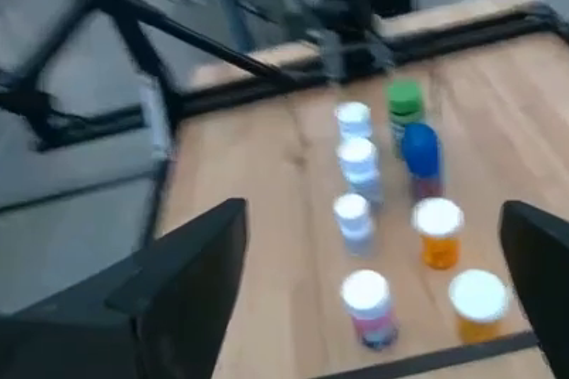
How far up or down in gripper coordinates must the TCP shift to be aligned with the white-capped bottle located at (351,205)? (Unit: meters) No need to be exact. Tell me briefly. It's 0.17 metres down in the gripper's frame.
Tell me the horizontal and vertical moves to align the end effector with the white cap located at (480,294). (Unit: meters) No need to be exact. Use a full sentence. The move is 0.11 metres to the right and 0.20 metres down.
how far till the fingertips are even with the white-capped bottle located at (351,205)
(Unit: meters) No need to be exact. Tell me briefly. 0.33 metres forward.
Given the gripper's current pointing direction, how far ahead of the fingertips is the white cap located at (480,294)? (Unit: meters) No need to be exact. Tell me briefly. I'd say 0.22 metres.
